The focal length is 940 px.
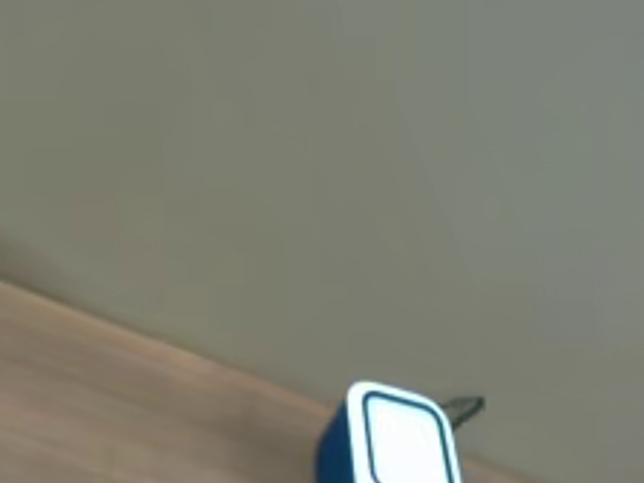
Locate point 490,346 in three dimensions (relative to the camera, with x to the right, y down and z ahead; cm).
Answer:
(13.5, 8.8, 81.0)

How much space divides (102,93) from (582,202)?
0.37m

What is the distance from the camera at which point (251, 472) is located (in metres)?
0.70

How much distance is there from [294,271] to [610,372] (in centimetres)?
28.3

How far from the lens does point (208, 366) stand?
795 millimetres

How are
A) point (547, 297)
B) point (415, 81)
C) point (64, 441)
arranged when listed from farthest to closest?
point (547, 297) → point (415, 81) → point (64, 441)

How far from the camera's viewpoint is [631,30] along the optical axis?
0.68 meters

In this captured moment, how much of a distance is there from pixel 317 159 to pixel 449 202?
10.8 centimetres

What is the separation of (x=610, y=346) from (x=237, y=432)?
31.9 centimetres

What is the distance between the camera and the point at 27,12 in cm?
64.4

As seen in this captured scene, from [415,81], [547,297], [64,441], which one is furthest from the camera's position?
[547,297]

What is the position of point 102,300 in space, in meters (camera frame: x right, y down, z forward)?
(-0.186, 0.049, 0.767)

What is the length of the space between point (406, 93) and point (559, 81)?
106mm

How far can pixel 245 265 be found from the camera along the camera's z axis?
0.76 meters

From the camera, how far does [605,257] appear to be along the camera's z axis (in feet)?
2.53

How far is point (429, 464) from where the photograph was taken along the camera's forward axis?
2.248 ft

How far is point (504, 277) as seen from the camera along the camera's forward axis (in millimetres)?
777

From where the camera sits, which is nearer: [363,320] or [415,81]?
[415,81]

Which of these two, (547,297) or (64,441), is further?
(547,297)

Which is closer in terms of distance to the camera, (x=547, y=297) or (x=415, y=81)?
(x=415, y=81)

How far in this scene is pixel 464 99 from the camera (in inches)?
27.51

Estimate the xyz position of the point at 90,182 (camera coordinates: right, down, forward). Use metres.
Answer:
(-0.182, -0.046, 0.712)

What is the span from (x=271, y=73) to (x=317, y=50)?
0.04m
